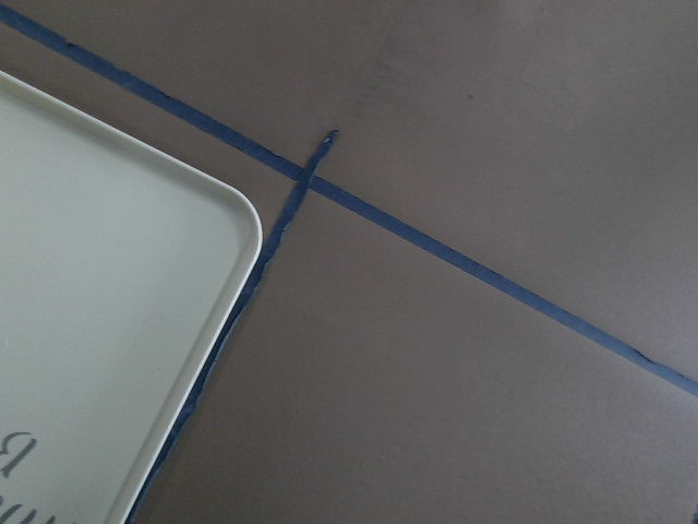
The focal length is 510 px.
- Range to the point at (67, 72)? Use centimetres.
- around 31.0 cm
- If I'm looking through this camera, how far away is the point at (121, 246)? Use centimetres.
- around 31.2 cm
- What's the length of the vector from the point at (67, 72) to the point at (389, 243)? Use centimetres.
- around 23.0 cm
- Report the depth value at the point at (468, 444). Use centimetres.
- around 36.1 cm
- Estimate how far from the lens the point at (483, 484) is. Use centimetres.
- around 36.3 cm
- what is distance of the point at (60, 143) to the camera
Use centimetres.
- around 30.6 cm
